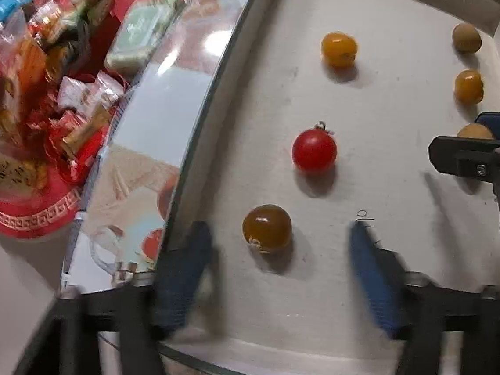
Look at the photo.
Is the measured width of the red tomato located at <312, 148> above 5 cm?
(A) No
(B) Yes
A
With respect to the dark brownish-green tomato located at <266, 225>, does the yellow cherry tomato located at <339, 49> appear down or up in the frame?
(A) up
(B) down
A
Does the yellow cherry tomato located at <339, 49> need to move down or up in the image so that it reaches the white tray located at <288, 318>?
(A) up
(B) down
B
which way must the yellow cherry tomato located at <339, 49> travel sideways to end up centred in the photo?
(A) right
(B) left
B
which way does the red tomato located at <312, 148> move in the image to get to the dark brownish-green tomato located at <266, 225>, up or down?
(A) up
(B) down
B
